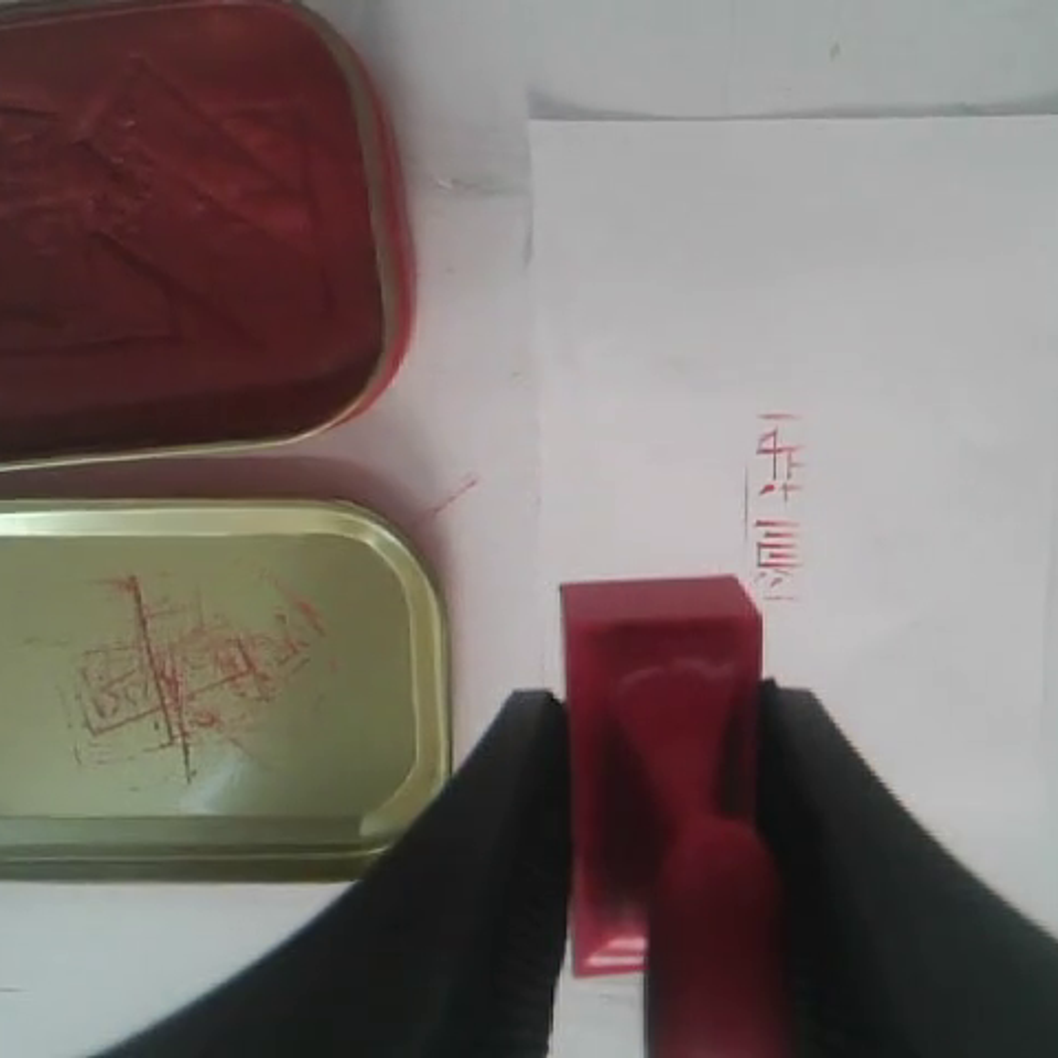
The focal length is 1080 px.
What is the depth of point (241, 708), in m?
0.238
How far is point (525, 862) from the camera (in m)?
0.087
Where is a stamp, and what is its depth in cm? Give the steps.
Location: (662, 818)
Edge pixels: (575, 828), (755, 815)
Apparent span = sqrt((755 - 575)^2 + (828 - 815)^2) = 180 px
True span ≈ 1.8 cm
Depth = focal length * true span / apparent span = 1080 * 1.8 / 180 = 10.8 cm
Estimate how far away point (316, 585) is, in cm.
23.2
